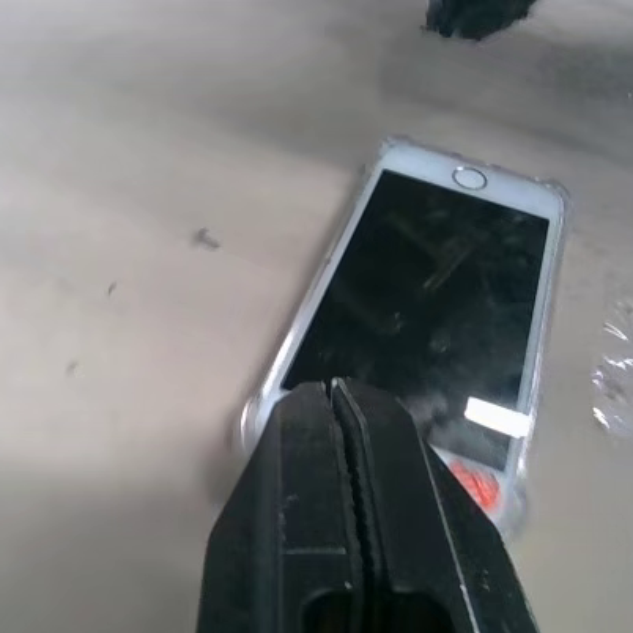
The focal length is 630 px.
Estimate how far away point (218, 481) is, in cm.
12.1
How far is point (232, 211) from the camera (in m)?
0.170
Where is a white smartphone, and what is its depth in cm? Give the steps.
Pixel: (425, 306)
Endpoints: (309, 289), (539, 361)
Size in the image = sqrt((539 - 309)**2 + (361 - 289)**2) = 241 px
True size ~ 5.8 cm
Depth = focal length * true size / size in the image = 630 * 5.8 / 241 = 15.2 cm
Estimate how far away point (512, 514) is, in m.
0.122
